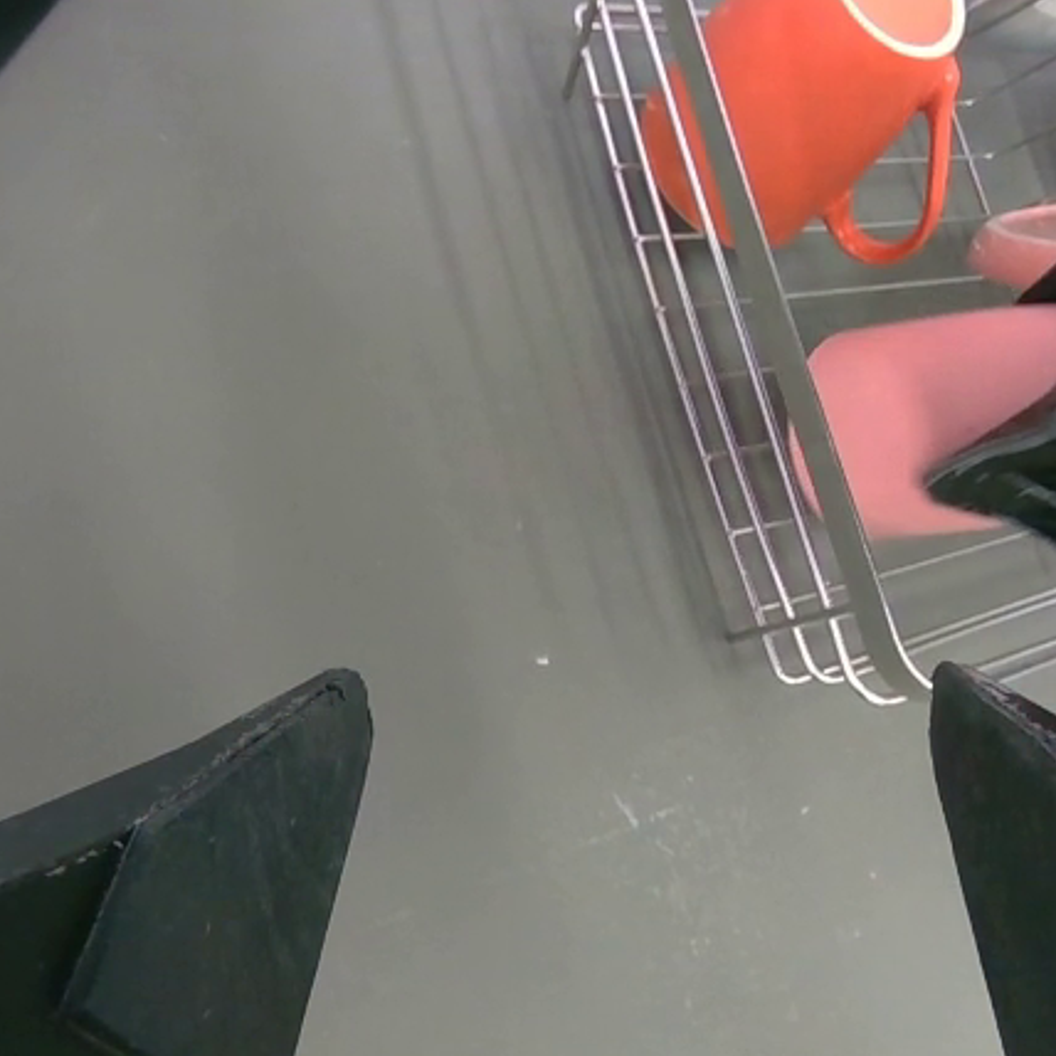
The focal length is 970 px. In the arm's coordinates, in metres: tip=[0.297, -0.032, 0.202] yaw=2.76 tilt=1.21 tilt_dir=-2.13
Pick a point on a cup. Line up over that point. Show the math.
Cup: at (827, 60)
Spot straight below the gripper: (417, 779)
Gap right in the image ≈ 0.091 m
Gap up in the image ≈ 0.216 m
Image right, in the arm's axes = (cos(yaw), sin(yaw)) = (cos(2.76), sin(2.76)) = (-0.928, 0.372)
Image up, in the arm's axes = (-sin(yaw), cos(yaw)) = (-0.372, -0.928)
Move = gap right × image right + gap up × image up = 0.091 × (-0.928, 0.372) + 0.216 × (-0.372, -0.928) = (-0.165, -0.167) m
New position = tip + move = (0.297, -0.032) + (-0.165, -0.167) = (0.132, -0.199) m
Distance to move = √((-0.165)² + (-0.167)²) = 0.235 m
Already lined up (within 0.02 m)? 0.235 ≥ 0.02, so no
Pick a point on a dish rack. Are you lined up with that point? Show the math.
Dish rack: at (948, 600)
Spot straight below the gripper: (417, 779)
Gap right in the image ≈ 0.228 m
Gap up in the image ≈ 0.084 m
Image right, in the arm's axes = (cos(yaw), sin(yaw)) = (cos(2.76), sin(2.76)) = (-0.928, 0.372)
Image up, in the arm's axes = (-sin(yaw), cos(yaw)) = (-0.372, -0.928)
Move = gap right × image right + gap up × image up = 0.228 × (-0.928, 0.372) + 0.084 × (-0.372, -0.928) = (-0.243, 0.007) m
New position = tip + move = (0.297, -0.032) + (-0.243, 0.007) = (0.054, -0.025) m
Distance to move = √((-0.243)² + 0.007²) = 0.243 m
Lined up (within 0.02 m)? 0.243 ≥ 0.02, so no
